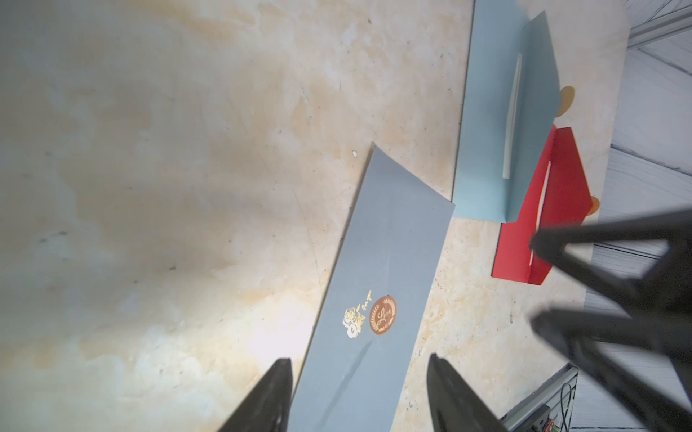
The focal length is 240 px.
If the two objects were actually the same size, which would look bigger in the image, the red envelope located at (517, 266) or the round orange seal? The round orange seal.
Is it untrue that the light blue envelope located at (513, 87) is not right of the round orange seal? Yes.
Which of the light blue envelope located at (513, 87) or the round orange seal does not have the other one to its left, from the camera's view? The round orange seal.
